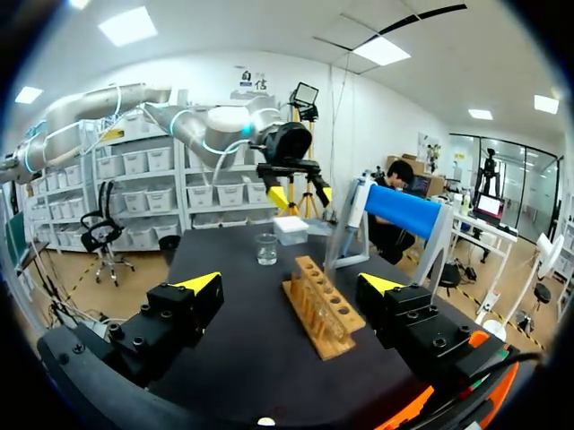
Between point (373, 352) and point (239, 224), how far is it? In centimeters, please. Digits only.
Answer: 197.2
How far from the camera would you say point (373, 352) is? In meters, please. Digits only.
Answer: 0.252
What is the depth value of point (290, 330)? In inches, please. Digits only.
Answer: 12.8
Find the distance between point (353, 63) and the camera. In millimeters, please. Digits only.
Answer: 2146
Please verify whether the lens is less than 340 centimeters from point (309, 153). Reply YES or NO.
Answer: YES
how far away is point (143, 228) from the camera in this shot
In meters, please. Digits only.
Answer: 1.648
